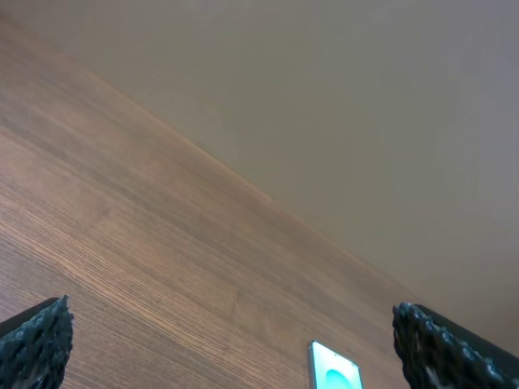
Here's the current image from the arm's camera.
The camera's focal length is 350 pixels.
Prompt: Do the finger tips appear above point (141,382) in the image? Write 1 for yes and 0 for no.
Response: 1

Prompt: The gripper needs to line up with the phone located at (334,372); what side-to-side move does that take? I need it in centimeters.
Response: 10.0 centimeters right

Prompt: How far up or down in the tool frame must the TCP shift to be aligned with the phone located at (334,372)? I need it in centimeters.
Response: 26.1 centimeters down

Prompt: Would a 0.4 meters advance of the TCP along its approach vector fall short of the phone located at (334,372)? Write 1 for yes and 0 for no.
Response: 0

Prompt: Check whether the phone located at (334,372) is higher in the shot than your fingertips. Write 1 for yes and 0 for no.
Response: 0

